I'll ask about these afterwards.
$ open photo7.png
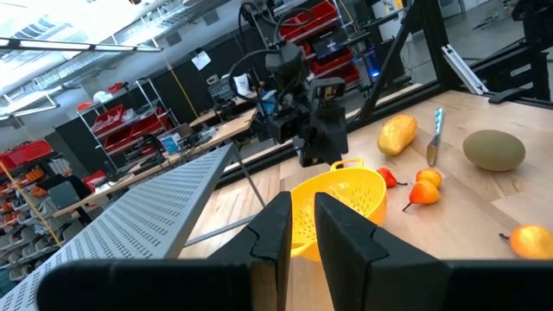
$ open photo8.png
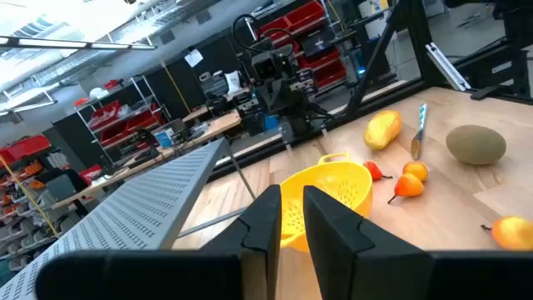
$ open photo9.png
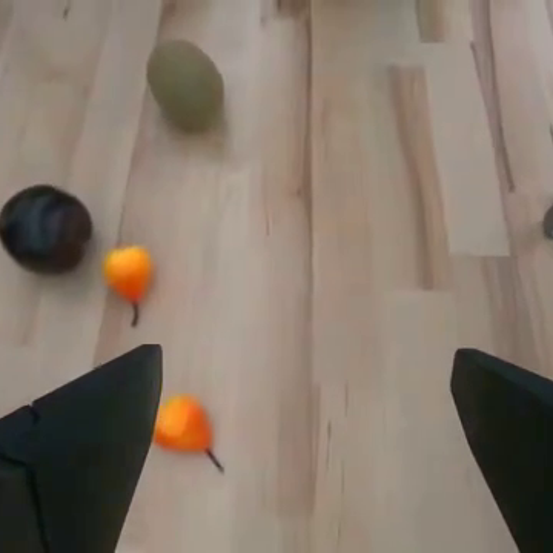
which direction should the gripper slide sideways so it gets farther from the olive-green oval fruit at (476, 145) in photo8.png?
left
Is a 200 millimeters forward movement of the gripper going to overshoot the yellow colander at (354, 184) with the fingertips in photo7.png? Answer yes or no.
no
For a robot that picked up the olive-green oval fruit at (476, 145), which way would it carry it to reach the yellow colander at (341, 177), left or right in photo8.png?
left
